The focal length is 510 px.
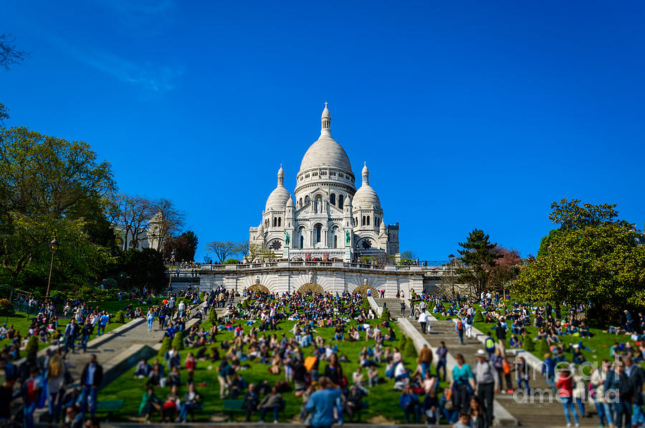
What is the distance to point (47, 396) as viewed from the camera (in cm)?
1230

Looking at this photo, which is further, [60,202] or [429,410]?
[60,202]

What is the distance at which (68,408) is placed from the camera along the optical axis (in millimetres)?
11344

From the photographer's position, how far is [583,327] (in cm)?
2492

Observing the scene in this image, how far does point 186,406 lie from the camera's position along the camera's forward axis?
516 inches

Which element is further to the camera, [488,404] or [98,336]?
[98,336]

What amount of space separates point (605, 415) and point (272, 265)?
37.2 m

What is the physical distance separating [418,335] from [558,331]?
744 cm

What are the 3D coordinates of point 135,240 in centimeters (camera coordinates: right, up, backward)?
(-2096, -294, -5778)

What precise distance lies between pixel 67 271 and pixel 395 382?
97.6 feet

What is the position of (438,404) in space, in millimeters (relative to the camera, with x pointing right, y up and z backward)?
(2884, -4742, -12828)

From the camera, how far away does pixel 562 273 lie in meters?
31.1

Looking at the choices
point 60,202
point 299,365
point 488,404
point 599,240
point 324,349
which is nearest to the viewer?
point 488,404

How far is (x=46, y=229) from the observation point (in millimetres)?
35031

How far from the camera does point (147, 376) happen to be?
1669 cm

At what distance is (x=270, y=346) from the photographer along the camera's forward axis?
66.8 feet

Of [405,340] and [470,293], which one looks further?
[470,293]

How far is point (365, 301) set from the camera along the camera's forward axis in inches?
1491

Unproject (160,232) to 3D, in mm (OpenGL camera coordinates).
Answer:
(-18724, -2191, -59375)

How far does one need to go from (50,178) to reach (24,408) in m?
31.9

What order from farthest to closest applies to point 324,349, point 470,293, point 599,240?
point 470,293 → point 599,240 → point 324,349

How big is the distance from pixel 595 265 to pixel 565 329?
283 inches

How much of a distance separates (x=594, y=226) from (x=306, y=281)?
25300 millimetres
